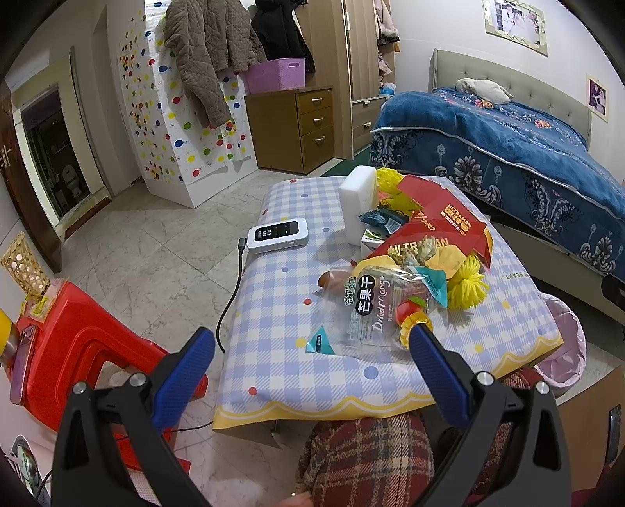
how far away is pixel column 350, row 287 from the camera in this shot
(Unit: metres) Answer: About 0.254 metres.
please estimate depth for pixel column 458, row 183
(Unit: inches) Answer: Close to 23.8 inches.
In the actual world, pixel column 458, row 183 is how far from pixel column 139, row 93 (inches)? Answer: That's roughly 68.7 inches.
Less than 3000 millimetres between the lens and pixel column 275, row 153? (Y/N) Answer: Y
